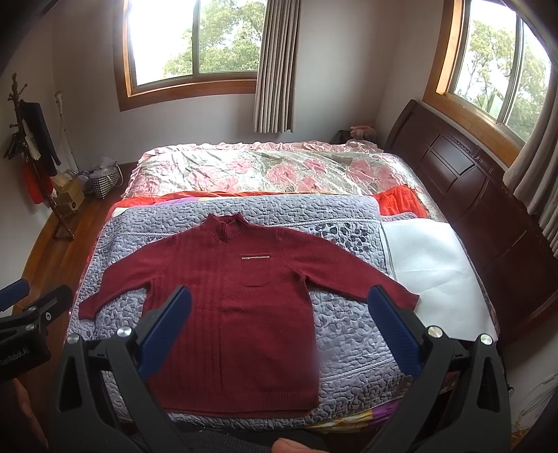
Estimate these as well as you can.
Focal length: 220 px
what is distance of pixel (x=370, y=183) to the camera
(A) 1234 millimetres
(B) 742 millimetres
A
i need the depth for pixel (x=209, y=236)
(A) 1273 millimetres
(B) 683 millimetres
B
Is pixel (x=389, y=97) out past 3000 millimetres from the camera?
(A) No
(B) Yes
A
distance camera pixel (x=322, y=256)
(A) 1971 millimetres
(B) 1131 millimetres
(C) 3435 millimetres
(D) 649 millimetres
D
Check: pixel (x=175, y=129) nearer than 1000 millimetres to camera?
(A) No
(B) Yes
A
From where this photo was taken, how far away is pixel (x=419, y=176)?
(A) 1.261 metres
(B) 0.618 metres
A
